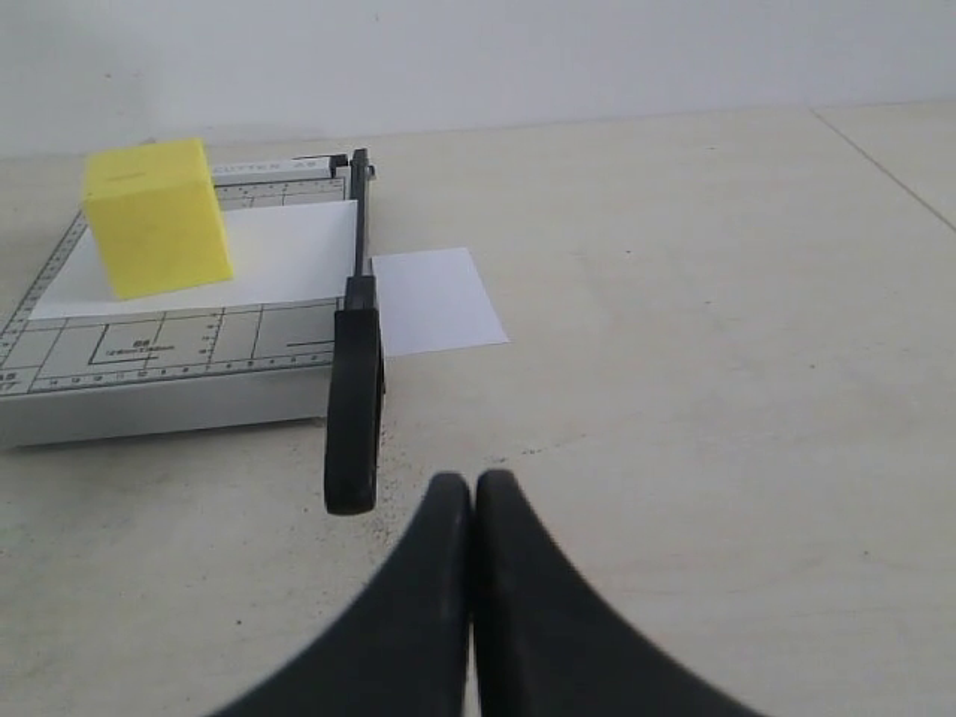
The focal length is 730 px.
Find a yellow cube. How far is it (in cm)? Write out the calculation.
Position in the image: (151, 208)
Edges: (139, 147), (168, 291)
Size in pixels = sqrt((168 - 139)^2 + (291 - 147)^2) = 147 px
Physical size: about 8.1 cm
Distance = focal length * physical size / size in pixels = 730 * 8.1 / 147 = 40.2 cm
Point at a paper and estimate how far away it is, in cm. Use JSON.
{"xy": [436, 306], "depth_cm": 45.3}
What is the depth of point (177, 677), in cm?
27.4
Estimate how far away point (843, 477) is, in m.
0.337
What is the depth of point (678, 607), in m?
0.289
